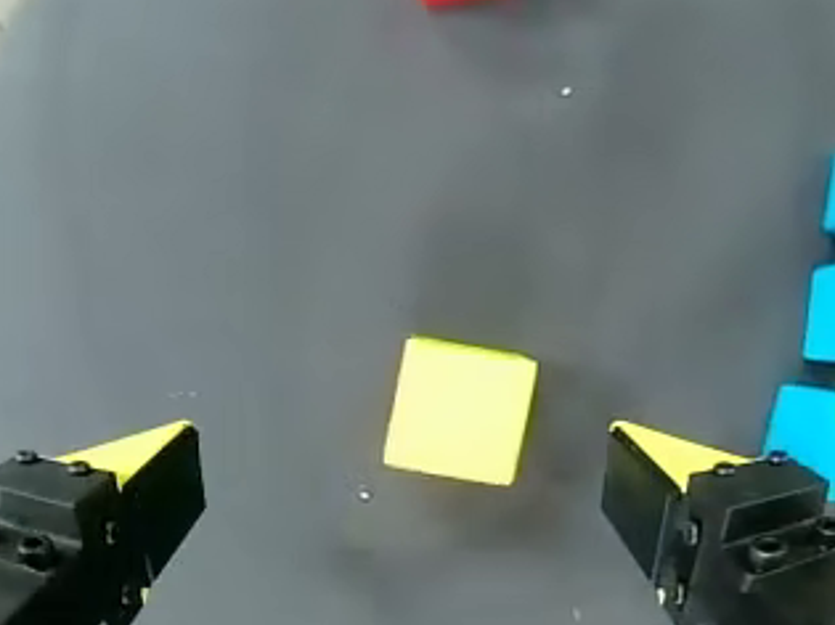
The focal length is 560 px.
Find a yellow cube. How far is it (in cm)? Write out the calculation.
Pixel: (462, 398)
Endpoints: (396, 400), (526, 424)
Size in the image = √((526 − 396)² + (424 − 400)²) = 132 px
Actual size ≈ 3.0 cm
Depth = focal length × actual size / size in the image = 560 × 3.0 / 132 = 12.7 cm
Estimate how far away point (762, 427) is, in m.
0.143
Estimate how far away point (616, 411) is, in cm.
14.6
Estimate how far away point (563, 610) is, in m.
0.138
